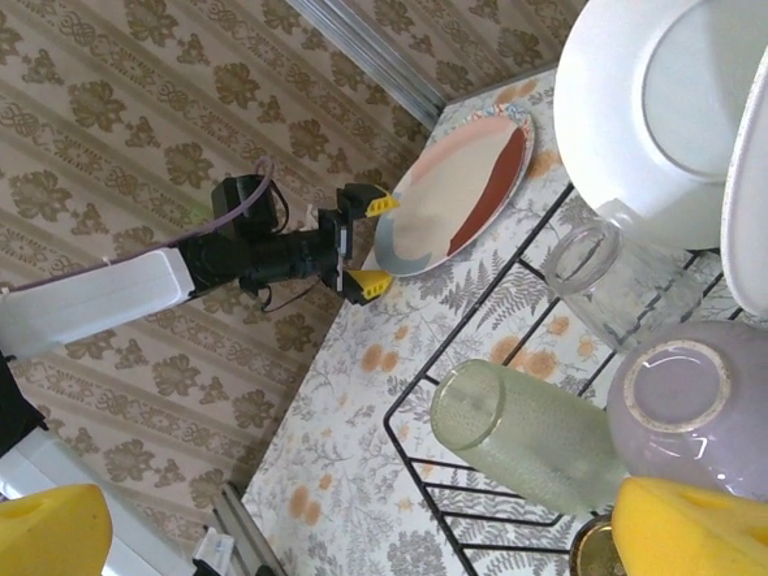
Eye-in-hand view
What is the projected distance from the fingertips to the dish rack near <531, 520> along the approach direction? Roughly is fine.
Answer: 21 centimeters
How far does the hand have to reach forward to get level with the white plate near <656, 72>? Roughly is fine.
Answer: 27 centimeters
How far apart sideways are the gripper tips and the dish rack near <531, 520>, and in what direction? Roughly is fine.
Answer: 13 centimeters to the right
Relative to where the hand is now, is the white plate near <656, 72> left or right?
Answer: right
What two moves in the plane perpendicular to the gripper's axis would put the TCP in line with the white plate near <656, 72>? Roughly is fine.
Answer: 18 centimeters to the right; 7 centimeters up
